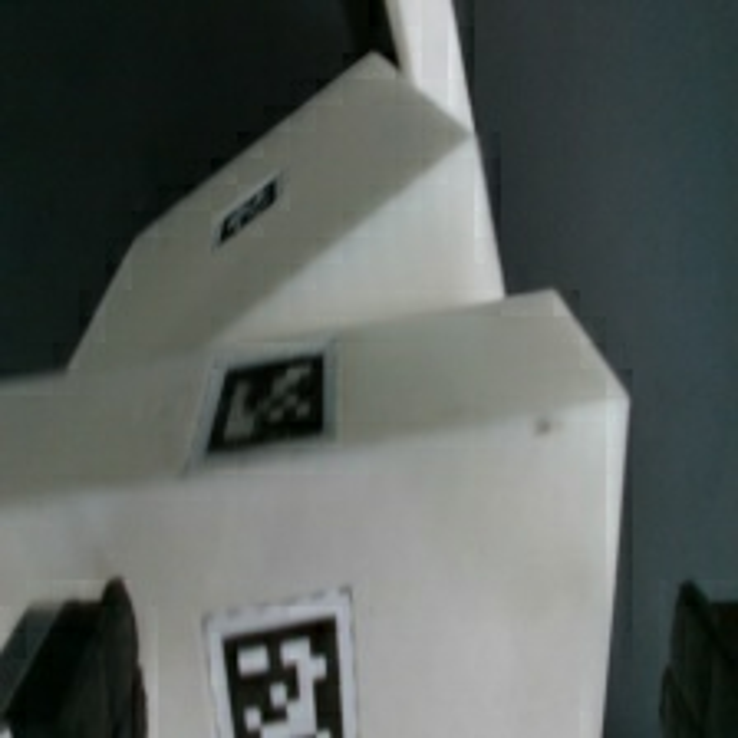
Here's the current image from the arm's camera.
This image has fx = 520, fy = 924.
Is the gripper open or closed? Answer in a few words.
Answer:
The gripper is open.
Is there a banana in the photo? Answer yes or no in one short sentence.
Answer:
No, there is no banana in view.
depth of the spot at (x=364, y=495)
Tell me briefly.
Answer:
Close to 9.2 cm.
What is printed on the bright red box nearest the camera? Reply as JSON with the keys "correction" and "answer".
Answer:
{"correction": "The nearest box is white, not bright red.", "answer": "Square black-and-white coded markers are on it."}
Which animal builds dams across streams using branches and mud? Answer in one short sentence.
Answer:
Beavers build dams from branches and mud.
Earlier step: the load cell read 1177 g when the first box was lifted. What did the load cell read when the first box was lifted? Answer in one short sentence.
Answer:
The load cell read 1177 g.
